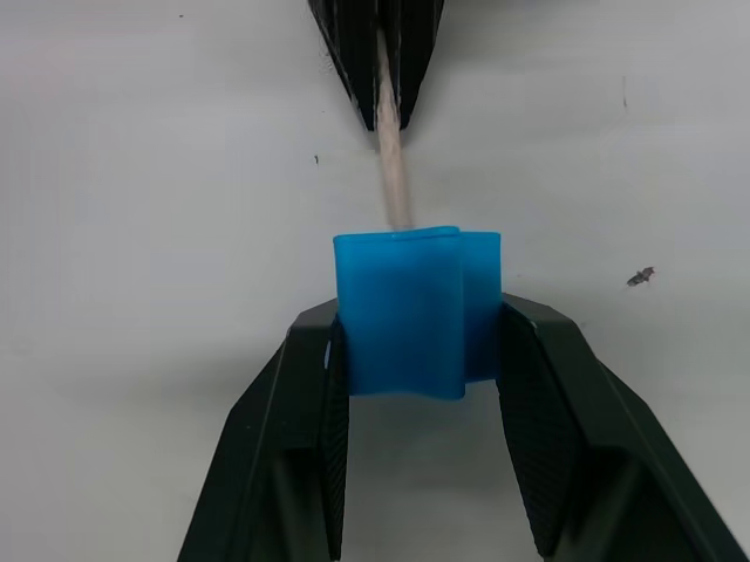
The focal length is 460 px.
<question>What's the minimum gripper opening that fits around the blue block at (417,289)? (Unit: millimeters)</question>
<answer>30</answer>
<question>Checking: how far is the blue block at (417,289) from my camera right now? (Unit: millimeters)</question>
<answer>80</answer>
